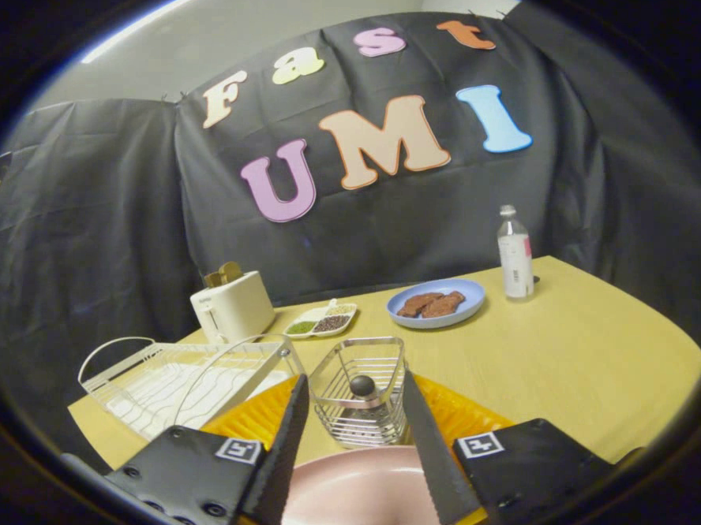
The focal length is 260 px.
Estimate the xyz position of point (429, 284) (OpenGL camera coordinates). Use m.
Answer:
(0.174, -0.053, -0.548)

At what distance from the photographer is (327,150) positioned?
0.758 m

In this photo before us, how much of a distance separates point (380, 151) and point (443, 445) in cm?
79.4

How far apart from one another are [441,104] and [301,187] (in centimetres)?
55.1

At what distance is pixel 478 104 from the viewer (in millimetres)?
565

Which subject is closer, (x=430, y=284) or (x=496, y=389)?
(x=496, y=389)

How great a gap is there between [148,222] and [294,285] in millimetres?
722

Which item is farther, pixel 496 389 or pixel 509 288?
pixel 509 288

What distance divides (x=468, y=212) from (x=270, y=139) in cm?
72.5

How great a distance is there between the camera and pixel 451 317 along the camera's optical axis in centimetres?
38.1

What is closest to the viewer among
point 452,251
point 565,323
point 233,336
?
point 565,323

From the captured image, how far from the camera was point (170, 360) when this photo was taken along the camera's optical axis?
487 mm

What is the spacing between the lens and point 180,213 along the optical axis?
37.39 inches

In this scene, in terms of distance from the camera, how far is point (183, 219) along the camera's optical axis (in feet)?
3.160

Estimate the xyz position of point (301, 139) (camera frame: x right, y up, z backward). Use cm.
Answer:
(-16.7, 47.9, -77.4)

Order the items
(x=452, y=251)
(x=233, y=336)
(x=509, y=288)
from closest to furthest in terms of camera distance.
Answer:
(x=509, y=288) → (x=233, y=336) → (x=452, y=251)

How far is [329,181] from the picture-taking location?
779 millimetres

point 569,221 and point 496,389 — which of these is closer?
point 496,389

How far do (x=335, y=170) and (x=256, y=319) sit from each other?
0.553 meters

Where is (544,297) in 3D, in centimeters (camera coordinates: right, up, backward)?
(34.6, -6.6, -36.3)

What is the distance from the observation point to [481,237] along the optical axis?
65.0 cm

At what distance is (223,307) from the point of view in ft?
1.677

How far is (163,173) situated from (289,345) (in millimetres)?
1123
